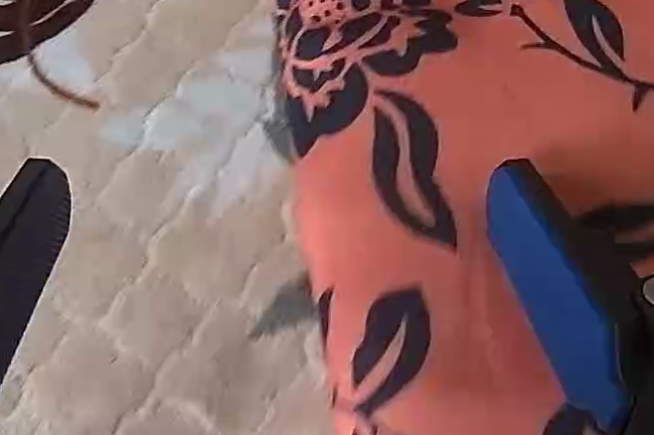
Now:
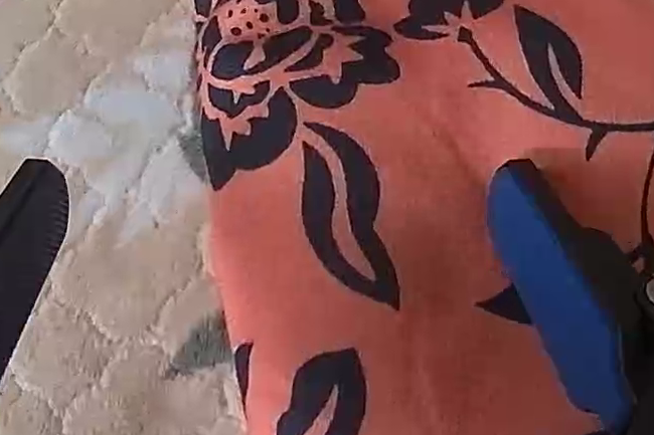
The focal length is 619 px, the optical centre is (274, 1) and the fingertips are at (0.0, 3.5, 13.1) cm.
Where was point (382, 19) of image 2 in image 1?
[444, 2]
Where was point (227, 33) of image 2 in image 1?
[308, 21]
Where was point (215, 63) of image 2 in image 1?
[298, 47]
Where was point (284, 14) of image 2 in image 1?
[357, 2]
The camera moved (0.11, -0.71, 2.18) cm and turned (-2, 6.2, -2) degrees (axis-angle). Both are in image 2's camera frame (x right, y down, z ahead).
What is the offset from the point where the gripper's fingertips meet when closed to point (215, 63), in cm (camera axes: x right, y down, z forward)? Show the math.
Same point in image 1: (298, 47)
Lens distortion: small
Without the rotation = (298, 47) rotated by (2, -6.2, 2) degrees = (230, 25)
Parallax in y = 25 - 63 = -38 px
Pixels from centre = 25 - 1 = 24 px
Depth = (focal length * move down - pixels from centre * move ahead) / parallax = (619 * (-0.71) - 24 * 2.18) / (-38) = (-439.49 - 52.32) / (-38) = -491.81 / (-38) = 12.9 cm
Right of the camera = (x - centre x) * depth / focal length = (215 - 274) * 12.9 / 619 = -1.2 cm
Down from the camera = (y - centre y) * depth / focal length = (63 - 1) * 12.9 / 619 = 1.3 cm
Offset = (right, down, depth) - fingertips = (-1.2, 1.3, 12.9) - (0.0, 3.5, 13.1) = (-1.2, -2.2, -0.2) cm
Between the fingers? no
